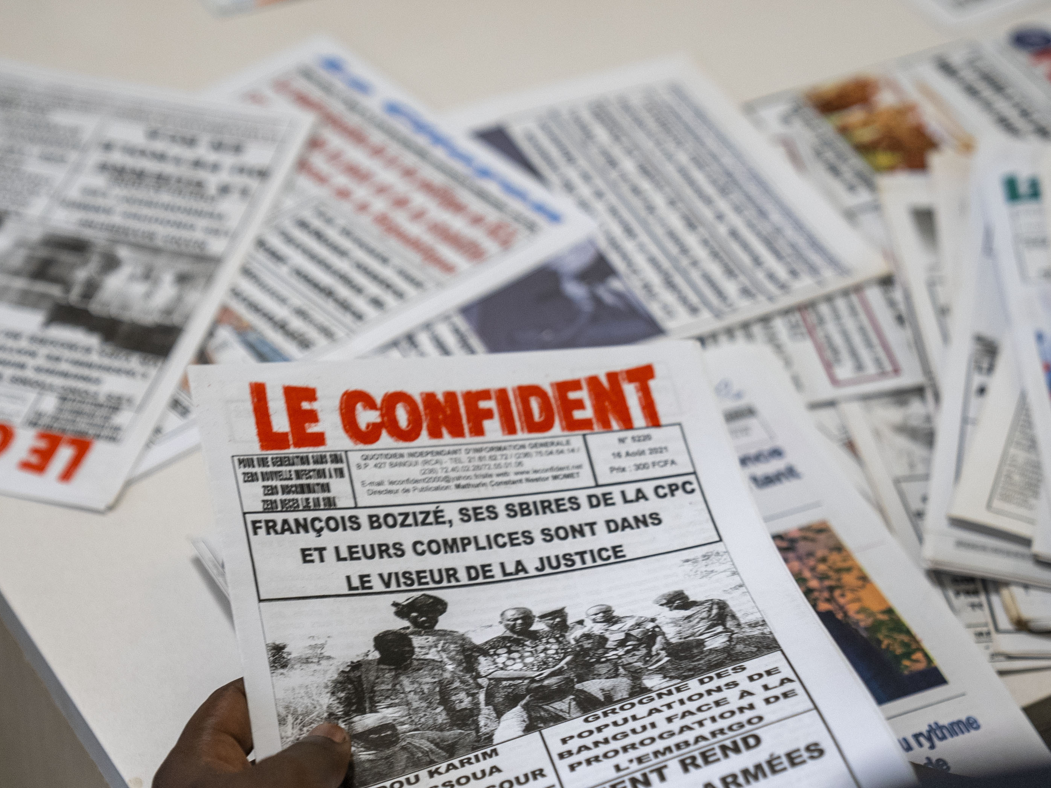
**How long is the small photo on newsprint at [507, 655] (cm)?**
17.7 centimetres

